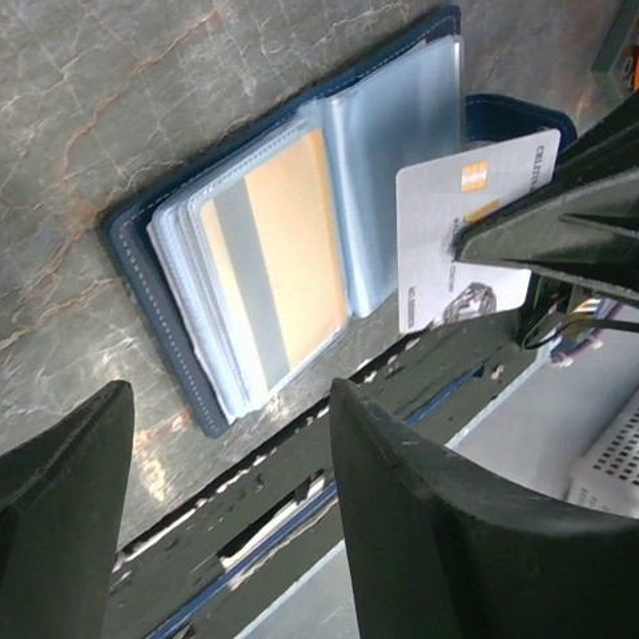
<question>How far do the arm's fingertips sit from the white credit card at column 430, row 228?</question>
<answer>~0.099m</answer>
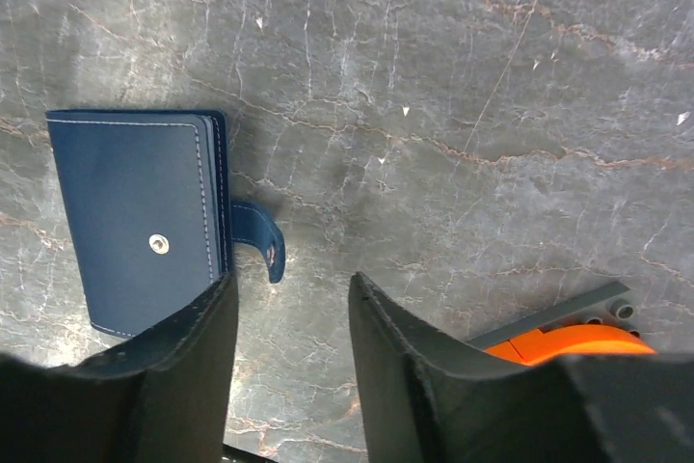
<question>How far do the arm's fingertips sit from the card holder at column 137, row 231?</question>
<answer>~0.072m</answer>
